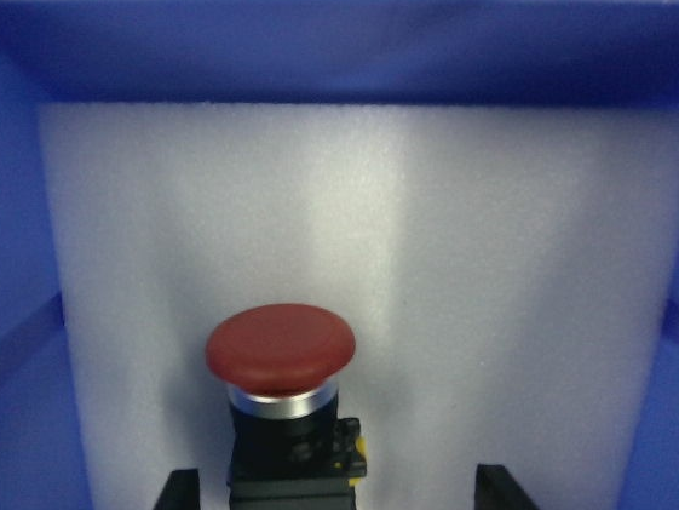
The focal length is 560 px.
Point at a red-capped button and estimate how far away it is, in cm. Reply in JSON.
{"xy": [274, 350], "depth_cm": 14.3}
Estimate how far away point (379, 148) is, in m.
0.150
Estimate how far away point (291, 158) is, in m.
0.151
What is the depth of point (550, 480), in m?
0.182
